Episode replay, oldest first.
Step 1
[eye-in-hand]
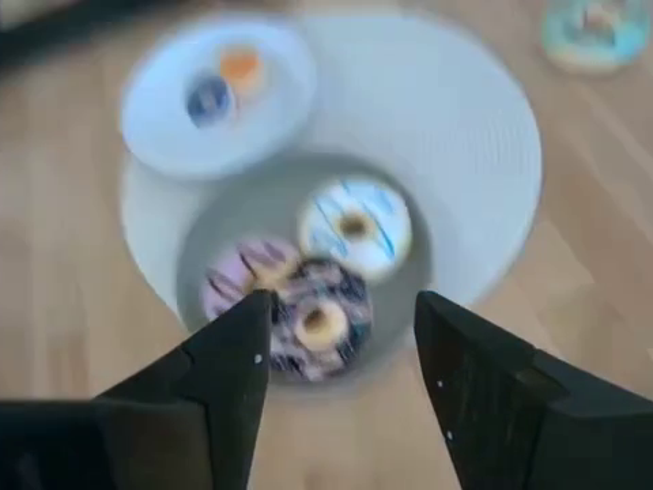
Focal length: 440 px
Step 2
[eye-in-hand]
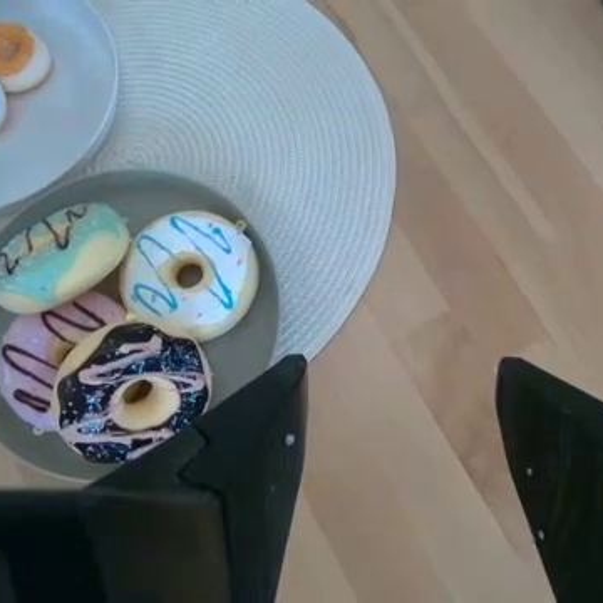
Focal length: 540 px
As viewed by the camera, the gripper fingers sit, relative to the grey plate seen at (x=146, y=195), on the right.
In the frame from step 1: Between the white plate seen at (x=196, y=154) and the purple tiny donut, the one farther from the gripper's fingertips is the white plate.
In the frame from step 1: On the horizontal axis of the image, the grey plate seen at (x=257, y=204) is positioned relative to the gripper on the left.
